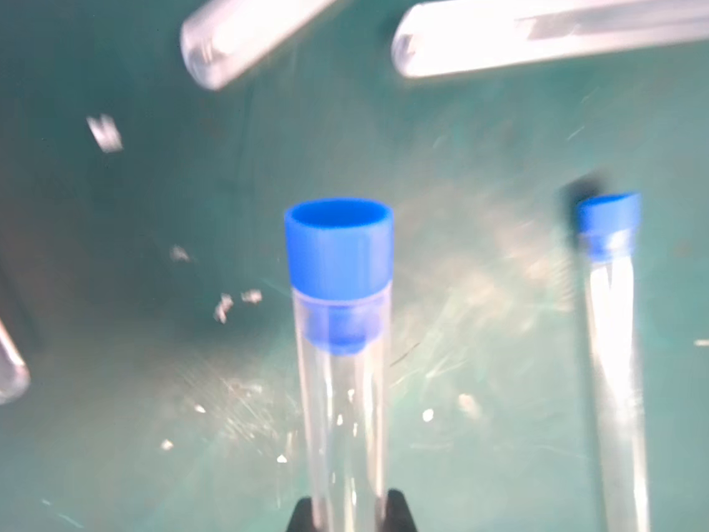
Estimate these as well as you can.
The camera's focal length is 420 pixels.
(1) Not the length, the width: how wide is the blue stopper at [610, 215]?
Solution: 0.9 in
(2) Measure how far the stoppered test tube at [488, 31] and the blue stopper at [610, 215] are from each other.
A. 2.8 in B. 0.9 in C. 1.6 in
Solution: A.
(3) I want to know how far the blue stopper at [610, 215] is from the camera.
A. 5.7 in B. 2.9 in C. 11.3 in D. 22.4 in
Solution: A.
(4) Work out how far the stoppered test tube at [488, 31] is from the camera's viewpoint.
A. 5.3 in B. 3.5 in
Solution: A.
